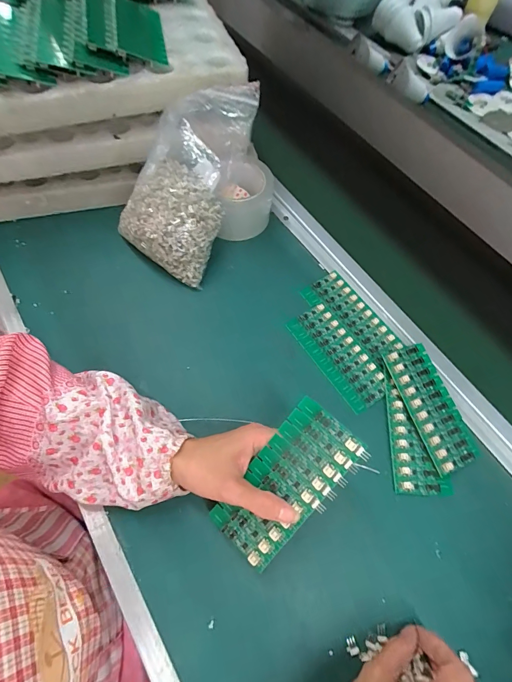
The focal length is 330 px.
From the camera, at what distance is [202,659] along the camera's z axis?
27.8 centimetres

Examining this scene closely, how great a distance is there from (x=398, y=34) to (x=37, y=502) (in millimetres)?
1162

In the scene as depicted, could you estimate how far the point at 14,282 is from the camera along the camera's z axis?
1.402ft

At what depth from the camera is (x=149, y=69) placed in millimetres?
389

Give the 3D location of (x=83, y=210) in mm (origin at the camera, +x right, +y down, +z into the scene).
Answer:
(-249, -189, 483)

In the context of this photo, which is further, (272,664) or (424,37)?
(424,37)

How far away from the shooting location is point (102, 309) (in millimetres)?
441

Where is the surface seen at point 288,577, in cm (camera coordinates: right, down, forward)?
(3.0, 22.1, 31.2)

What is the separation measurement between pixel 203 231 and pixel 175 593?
1.241ft

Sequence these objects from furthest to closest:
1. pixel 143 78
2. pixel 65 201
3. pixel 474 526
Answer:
pixel 65 201 → pixel 143 78 → pixel 474 526

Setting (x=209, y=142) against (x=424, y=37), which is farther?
(x=424, y=37)

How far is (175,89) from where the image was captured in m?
0.381

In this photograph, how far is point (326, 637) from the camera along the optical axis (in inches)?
11.39

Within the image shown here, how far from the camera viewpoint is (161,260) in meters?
0.423

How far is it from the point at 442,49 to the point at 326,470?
948mm

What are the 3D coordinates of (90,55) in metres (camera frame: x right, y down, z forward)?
(-0.183, -0.315, 0.369)

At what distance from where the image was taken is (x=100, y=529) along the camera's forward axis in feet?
1.025

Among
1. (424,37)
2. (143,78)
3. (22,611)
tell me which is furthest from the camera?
(424,37)

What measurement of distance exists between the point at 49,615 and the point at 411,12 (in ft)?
3.876

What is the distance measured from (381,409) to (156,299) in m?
0.316

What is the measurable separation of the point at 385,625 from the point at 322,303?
1.099 ft

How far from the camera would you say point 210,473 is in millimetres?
272

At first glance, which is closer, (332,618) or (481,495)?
(332,618)
